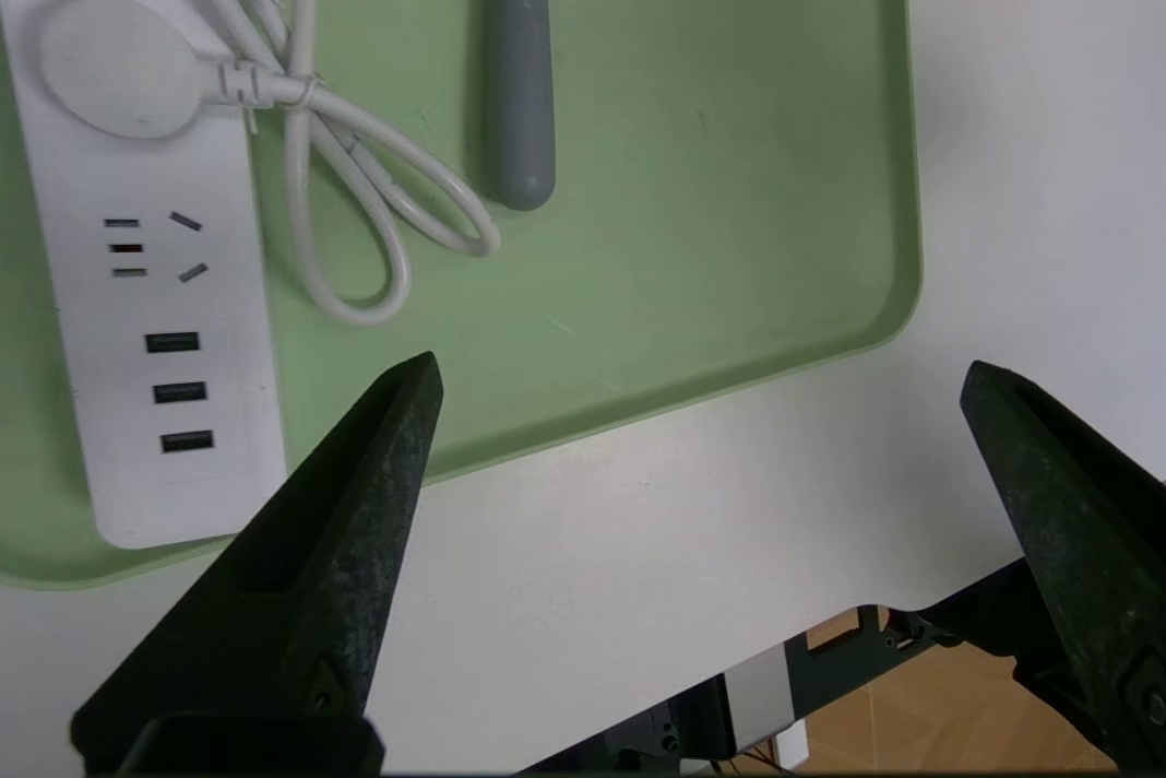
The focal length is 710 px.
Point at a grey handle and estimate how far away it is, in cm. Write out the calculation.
Position in the image: (532, 173)
Edge pixels: (487, 105), (552, 105)
Apparent span = 552 - 487 = 65 px
Real span: about 2.2 cm
Depth = focal length * real span / apparent span = 710 * 2.2 / 65 = 24.0 cm
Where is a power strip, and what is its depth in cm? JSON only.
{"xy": [144, 200], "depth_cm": 18.2}
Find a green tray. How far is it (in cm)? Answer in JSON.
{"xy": [706, 269], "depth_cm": 30.0}
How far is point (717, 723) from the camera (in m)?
0.479
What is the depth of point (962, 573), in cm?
42.0
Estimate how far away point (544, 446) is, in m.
0.271
